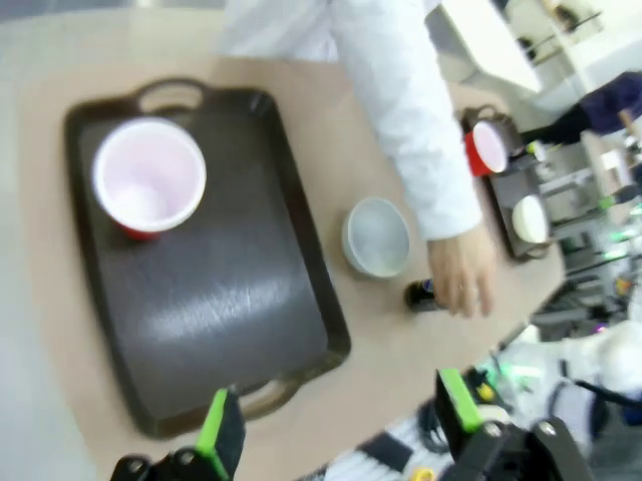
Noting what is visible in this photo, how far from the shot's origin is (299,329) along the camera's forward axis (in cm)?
46.8

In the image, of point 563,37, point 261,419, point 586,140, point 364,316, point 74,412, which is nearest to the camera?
point 74,412

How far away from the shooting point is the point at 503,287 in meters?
0.707

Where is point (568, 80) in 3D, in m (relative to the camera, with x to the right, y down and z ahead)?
(2.485, -1.636, 2.656)

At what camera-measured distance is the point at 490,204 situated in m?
0.738

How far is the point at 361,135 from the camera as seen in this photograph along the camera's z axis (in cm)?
58.5

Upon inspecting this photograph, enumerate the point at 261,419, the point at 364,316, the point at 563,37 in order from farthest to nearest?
1. the point at 563,37
2. the point at 364,316
3. the point at 261,419

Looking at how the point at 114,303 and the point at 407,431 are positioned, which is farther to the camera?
the point at 407,431

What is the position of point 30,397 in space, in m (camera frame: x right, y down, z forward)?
(-0.307, 0.162, 0.286)

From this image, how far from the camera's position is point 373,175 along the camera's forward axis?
578 millimetres

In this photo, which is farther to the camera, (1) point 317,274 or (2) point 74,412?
(1) point 317,274

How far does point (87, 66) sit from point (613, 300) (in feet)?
9.409

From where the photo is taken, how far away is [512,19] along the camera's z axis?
2.927 m

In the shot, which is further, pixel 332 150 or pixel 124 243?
pixel 332 150

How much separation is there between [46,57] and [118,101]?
0.456 feet

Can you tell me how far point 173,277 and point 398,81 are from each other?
335 mm

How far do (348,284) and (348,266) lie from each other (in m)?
0.026

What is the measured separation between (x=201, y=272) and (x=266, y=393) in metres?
0.172

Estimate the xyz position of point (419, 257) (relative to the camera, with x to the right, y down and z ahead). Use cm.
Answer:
(18.0, 1.5, 59.8)

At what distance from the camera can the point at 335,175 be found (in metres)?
0.540

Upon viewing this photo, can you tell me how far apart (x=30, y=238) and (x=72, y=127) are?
140 mm

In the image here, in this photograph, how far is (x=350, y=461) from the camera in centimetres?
65.0

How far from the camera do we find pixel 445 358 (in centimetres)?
58.3
